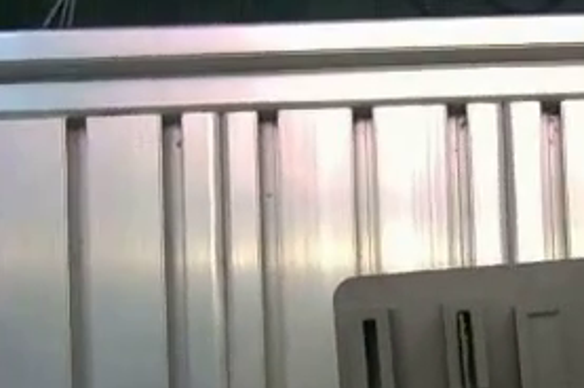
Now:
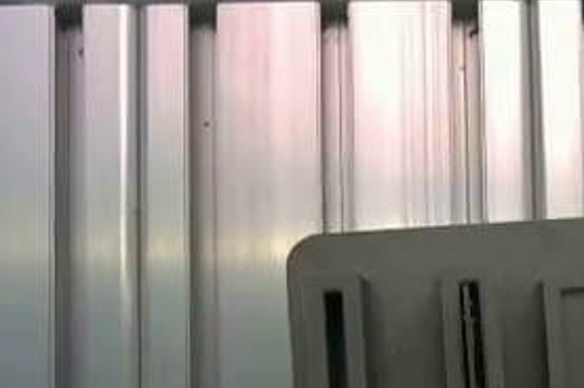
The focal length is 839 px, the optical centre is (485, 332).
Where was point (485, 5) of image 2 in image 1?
[471, 106]
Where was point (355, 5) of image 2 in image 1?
[377, 109]
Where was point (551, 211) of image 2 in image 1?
[522, 251]
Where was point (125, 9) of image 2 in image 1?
[211, 115]
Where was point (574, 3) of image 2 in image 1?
[535, 103]
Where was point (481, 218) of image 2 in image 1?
[471, 258]
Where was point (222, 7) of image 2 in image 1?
[281, 112]
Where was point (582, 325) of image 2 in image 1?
[544, 338]
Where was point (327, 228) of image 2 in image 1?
[361, 268]
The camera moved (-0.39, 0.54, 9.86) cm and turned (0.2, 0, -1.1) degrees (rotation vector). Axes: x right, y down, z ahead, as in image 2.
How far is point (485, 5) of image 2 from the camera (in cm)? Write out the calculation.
Match in image 1: (471, 106)
Lens distortion: small
With the camera's turn undone = (471, 106) rotated by (-0.2, 0, 1.1) degrees = (475, 109)
Shift in y = 109 - 5 = 104 px
Pixels from centre = 109 - 332 = -223 px
Depth = (focal length * move down - pixels from centre * move ahead) / shift = (839 * 0.54 - (-223) * 9.86) / 104 = (453.06 - (-2198.78)) / 104 = 2651.84 / 104 = 25.5 cm
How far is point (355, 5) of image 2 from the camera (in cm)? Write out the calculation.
Match in image 1: (377, 109)
Lens distortion: small
With the camera's turn undone = (377, 109) rotated by (-0.2, 0, 1.1) degrees = (381, 110)
Shift in y = 110 - 5 = 105 px
Pixels from centre = 110 - 332 = -222 px
Depth = (focal length * move down - pixels from centre * move ahead) / shift = (839 * 0.54 - (-222) * 9.86) / 105 = (453.06 - (-2188.92)) / 105 = 2641.98 / 105 = 25.2 cm
